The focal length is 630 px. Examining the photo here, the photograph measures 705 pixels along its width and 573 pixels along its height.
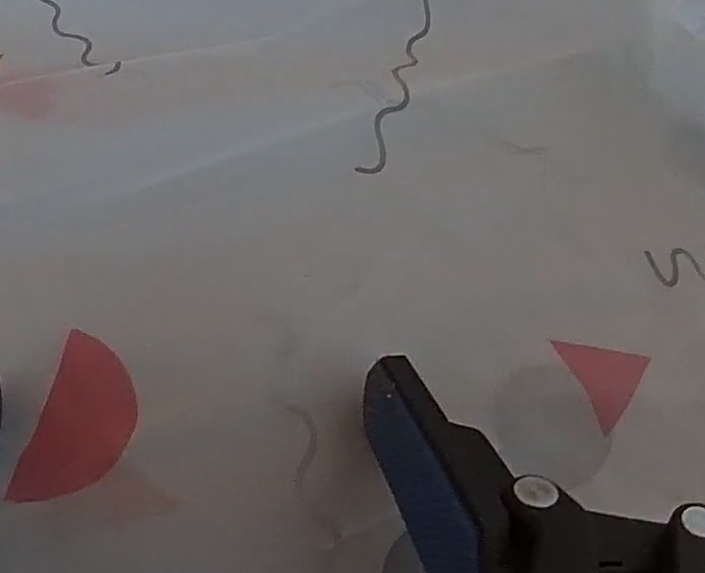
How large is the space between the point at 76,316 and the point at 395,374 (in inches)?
2.65

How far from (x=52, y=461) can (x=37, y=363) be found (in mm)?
22

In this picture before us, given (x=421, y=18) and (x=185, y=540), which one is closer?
(x=185, y=540)

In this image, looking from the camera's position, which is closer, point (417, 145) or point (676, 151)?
point (417, 145)

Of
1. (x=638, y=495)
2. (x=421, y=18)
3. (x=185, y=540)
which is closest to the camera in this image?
(x=185, y=540)

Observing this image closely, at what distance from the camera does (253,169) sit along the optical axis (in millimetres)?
155

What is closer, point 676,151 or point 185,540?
point 185,540

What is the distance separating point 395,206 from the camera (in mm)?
158

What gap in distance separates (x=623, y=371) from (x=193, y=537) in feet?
0.35

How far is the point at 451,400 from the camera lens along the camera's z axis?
133 mm

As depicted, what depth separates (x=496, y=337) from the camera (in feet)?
0.47

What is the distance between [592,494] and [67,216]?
137 millimetres

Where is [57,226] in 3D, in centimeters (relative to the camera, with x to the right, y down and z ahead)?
(-6.8, -1.3, 13.4)

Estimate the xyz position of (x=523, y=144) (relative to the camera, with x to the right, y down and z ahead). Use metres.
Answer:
(0.053, -0.040, 0.181)

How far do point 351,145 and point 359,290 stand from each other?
4.5cm

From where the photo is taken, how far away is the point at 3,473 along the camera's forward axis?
102mm

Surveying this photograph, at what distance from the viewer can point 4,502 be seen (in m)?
0.10

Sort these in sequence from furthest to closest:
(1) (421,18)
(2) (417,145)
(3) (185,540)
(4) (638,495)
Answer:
(1) (421,18)
(2) (417,145)
(4) (638,495)
(3) (185,540)

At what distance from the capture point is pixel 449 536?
83 mm

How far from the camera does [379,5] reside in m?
0.19

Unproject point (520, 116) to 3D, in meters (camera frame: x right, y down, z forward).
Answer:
(0.055, -0.050, 0.187)

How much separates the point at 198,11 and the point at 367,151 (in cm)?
7.6

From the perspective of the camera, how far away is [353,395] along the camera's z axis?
129mm
